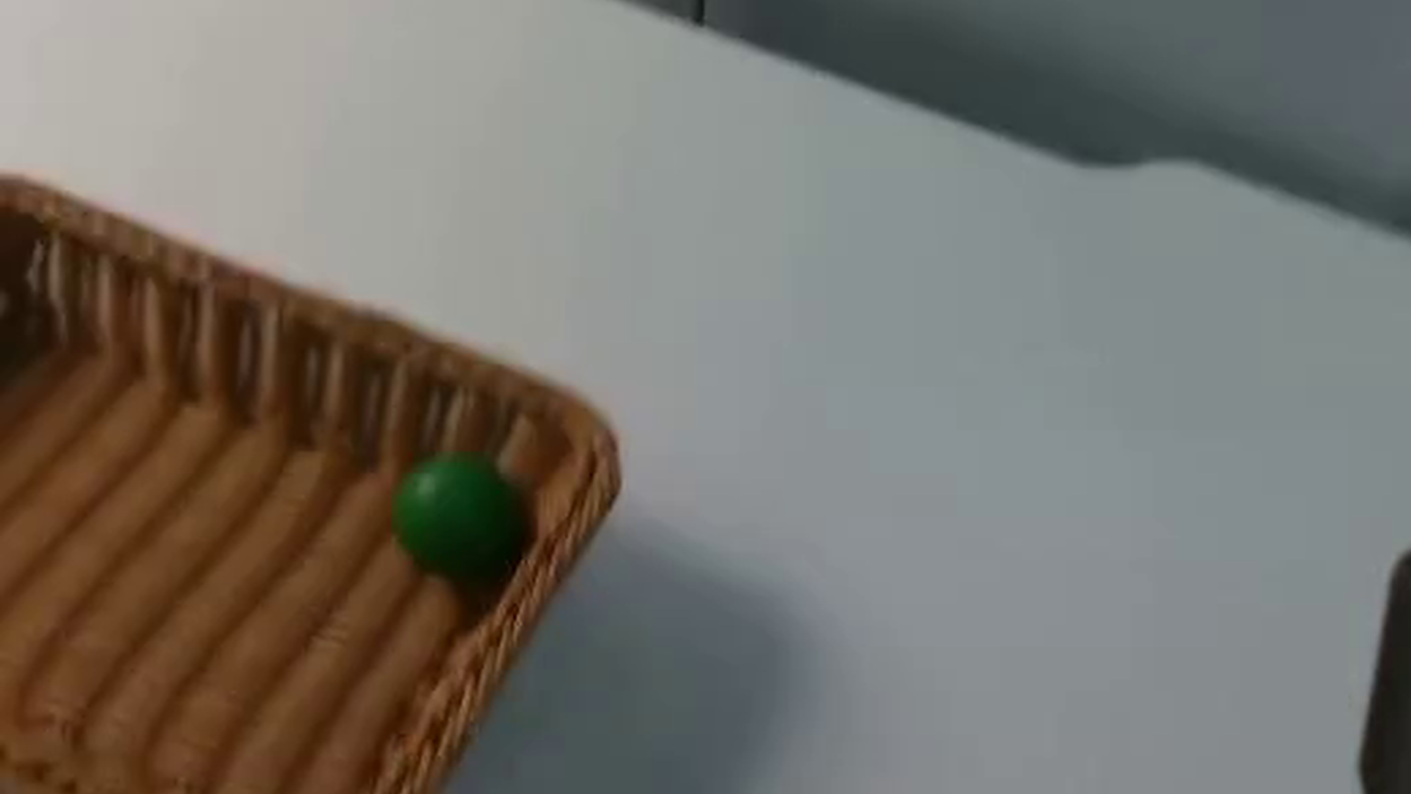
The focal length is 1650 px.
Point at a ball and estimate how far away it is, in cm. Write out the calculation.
Position in the image: (458, 515)
Opposite edges: (424, 572), (498, 468)
Size in pixels = sqrt((498 - 424)^2 + (572 - 468)^2) = 128 px
True size ≈ 4.3 cm
Depth = focal length * true size / size in pixels = 1650 * 4.3 / 128 = 55.4 cm
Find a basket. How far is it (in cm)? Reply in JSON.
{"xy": [303, 311], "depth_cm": 59.3}
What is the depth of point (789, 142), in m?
0.783
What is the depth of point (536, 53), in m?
0.796
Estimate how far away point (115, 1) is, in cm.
77.4
